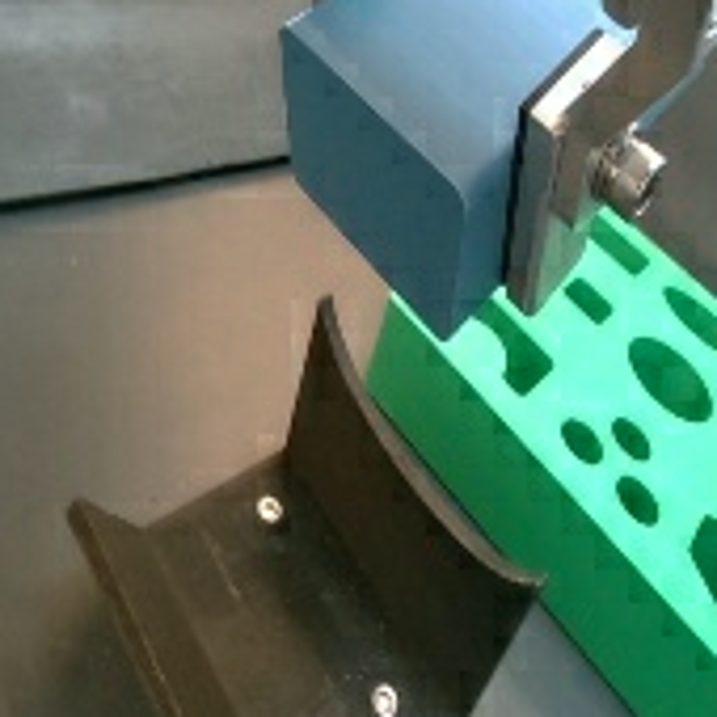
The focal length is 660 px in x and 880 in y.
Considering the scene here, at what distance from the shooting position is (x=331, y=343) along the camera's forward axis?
270 mm

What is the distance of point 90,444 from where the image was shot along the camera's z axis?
29.1cm

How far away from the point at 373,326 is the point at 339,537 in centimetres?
12.5

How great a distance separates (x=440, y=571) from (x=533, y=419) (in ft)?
0.277

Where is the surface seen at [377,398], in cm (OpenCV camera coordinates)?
(1.1, 1.6, 35.4)

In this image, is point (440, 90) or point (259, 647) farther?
point (259, 647)

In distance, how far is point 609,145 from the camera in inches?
4.08

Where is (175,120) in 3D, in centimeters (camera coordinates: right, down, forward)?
(-11.2, -11.1, 40.9)

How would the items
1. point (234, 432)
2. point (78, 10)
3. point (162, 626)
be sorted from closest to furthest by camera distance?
point (162, 626) < point (234, 432) < point (78, 10)

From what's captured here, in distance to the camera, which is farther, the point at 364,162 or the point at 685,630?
the point at 685,630

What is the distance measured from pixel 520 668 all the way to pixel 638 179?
223 millimetres

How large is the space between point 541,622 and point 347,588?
3.73 inches

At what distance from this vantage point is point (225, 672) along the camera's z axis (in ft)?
0.804

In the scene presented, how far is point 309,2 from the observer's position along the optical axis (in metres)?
0.482

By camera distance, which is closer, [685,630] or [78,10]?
[685,630]

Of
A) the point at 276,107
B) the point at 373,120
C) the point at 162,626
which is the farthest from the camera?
the point at 276,107

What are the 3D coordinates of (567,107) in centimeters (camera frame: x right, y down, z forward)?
(3.4, -3.1, 10.4)

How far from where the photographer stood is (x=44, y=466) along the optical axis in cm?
28.0

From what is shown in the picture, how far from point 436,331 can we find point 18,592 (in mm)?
194

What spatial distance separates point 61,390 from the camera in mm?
303

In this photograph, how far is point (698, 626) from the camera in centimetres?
26.0

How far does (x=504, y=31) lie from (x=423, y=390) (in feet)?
0.701

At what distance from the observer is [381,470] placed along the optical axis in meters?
0.262
